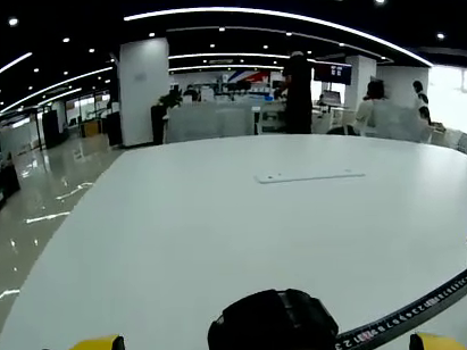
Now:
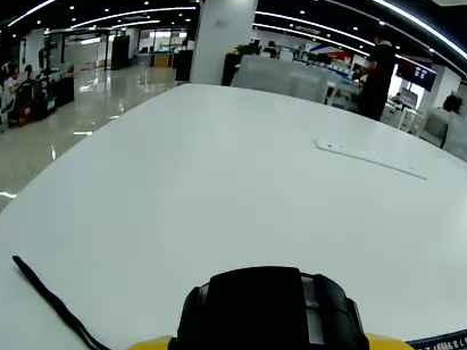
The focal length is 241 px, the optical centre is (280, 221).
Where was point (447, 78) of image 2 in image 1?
[363, 66]
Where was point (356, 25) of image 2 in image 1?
[265, 44]
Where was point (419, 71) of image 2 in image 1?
[335, 69]
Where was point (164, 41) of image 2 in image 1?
[89, 108]
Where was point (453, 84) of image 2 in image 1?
[371, 69]
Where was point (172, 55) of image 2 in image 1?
[100, 120]
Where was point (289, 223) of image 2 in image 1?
[257, 256]
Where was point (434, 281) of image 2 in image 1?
[391, 260]
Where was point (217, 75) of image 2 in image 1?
[147, 131]
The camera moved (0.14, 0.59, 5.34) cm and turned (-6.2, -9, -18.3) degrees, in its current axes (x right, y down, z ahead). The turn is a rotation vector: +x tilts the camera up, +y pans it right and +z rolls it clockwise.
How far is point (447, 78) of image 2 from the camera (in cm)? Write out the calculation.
Match in image 1: (363, 66)
Lens distortion: too large to triangulate
Estimated depth ≈ 440.2 cm
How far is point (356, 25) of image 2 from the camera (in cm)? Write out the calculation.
Match in image 1: (265, 44)
Lens distortion: too large to triangulate
Estimated depth ≈ 452.0 cm
